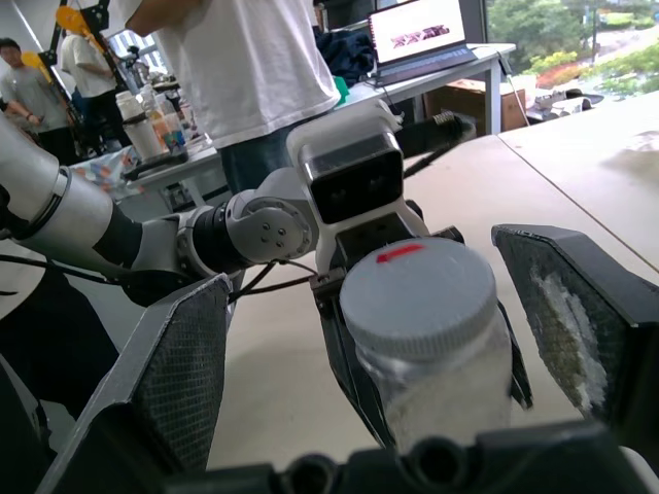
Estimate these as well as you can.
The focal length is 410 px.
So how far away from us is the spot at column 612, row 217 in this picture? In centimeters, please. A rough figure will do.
40 cm
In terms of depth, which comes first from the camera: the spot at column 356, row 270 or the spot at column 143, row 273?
the spot at column 356, row 270
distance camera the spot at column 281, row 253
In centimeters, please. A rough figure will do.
30 cm
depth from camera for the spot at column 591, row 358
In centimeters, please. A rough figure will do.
7 cm
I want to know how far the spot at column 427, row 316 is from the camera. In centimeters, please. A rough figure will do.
9 cm
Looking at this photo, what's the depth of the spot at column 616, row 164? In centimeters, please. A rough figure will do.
49 cm
